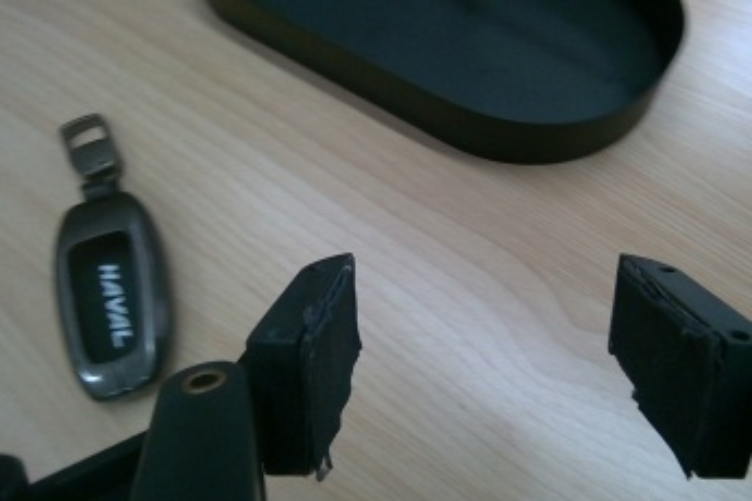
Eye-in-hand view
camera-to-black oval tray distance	10.0 inches
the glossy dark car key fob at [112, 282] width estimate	1.6 inches
